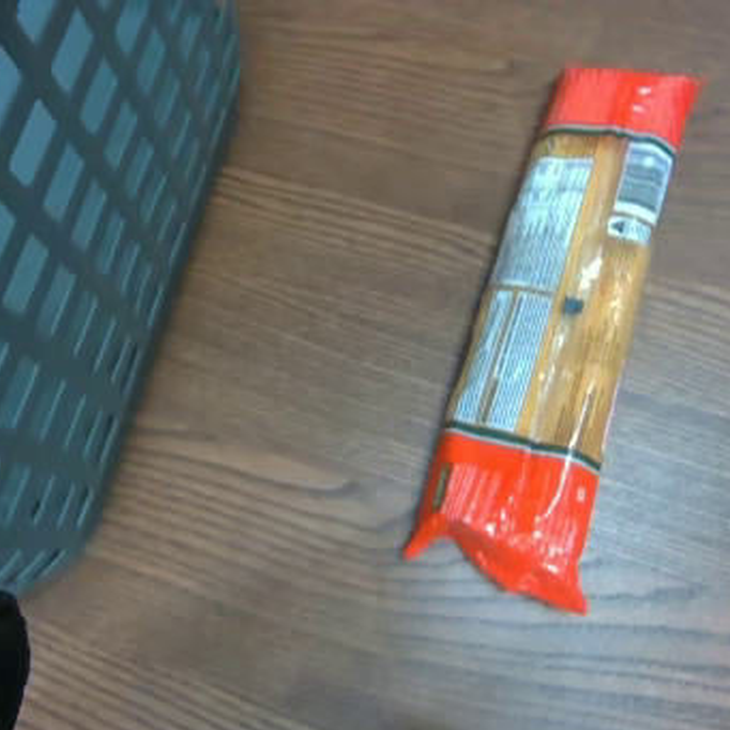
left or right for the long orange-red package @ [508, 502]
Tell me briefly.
right
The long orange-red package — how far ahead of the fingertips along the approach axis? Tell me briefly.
7.8 inches ahead.
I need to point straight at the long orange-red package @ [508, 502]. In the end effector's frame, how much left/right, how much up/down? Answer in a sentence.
It's 2.4 inches to the right and 4.7 inches down in the gripper's frame.
